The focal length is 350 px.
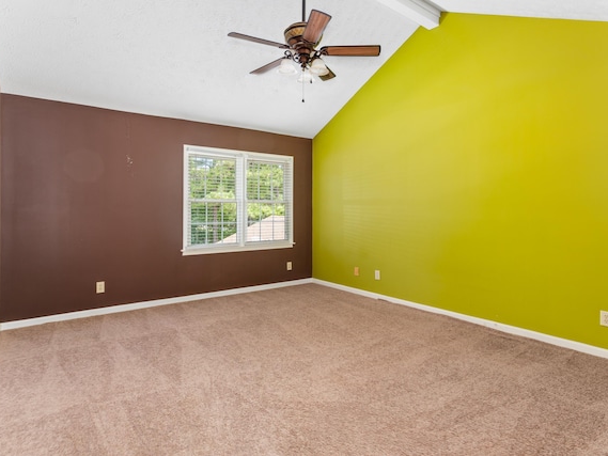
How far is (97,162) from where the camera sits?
4025mm

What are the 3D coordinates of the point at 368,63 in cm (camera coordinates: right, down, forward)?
(80, -204, 431)

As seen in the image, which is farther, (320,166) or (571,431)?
(320,166)

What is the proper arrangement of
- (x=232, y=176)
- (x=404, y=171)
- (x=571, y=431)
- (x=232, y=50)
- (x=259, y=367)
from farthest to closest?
(x=232, y=176) > (x=404, y=171) > (x=232, y=50) > (x=259, y=367) > (x=571, y=431)

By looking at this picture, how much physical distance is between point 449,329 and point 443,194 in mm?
1432

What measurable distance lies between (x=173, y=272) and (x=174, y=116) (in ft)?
6.56

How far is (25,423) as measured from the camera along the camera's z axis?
195 centimetres

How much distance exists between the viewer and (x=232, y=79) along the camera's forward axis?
4015mm

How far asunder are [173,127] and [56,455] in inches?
147

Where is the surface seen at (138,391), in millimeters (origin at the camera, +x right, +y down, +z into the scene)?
(-1061, 1050, 2273)

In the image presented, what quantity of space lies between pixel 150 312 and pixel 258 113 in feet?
9.44

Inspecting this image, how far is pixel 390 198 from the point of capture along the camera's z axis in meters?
4.43

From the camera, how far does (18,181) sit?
3.61m

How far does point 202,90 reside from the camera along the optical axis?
409 centimetres

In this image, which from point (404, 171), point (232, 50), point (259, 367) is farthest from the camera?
point (404, 171)

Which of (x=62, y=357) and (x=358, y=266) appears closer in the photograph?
(x=62, y=357)

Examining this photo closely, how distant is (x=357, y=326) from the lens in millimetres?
3553

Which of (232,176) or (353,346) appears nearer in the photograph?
(353,346)

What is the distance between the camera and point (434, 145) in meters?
3.90

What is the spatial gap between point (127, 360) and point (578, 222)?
3.79m

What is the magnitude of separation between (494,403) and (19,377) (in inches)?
124

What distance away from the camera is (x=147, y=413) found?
79.1 inches

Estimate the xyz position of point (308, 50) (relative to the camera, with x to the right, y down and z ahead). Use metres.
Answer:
(0.03, -1.36, 2.69)
